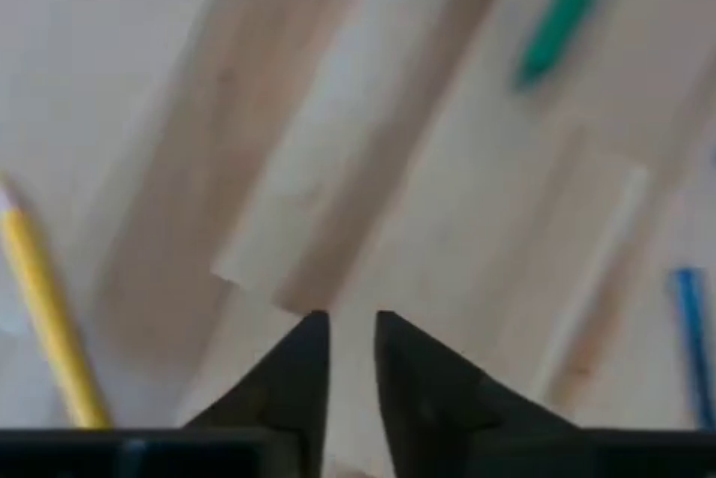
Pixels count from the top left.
- lateral delta fingertips to the yellow pencil at (27, 255)
[centimetres]
- Left 10.2cm
- Sideways distance, fingertips to the green pen at (569, 8), in centimetres?
- Right 8.4cm
- Is the gap between the fingertips and the thin blue stick at (686, 276) smaller than 10cm?
- No
- How much more must the gripper move forward for its fingers to be level with the green pen at (569, 8), in centimetres?
- 10.1cm
- How far in the gripper's pointing direction does the yellow pencil at (27, 255) lie beyond the fingertips, in centimetres?
- 4.7cm
